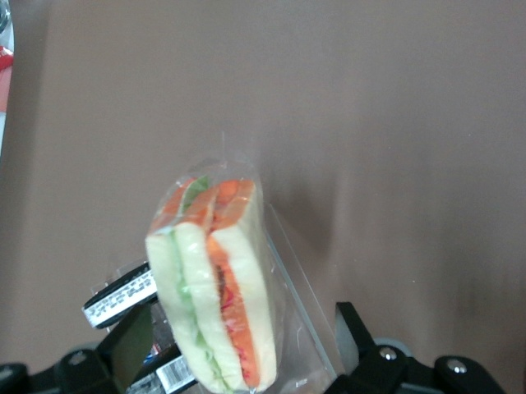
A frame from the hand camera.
* **gripper-frame in-plane fingertip move to the wrapped sandwich located at (218, 286):** left: 10 millimetres, then up: 19 millimetres
* **the white label located at (123, 295) lateral offset from jaws:** left: 103 millimetres
* **the white label located at (123, 295) ahead of fingertips along the approach axis:** 88 millimetres
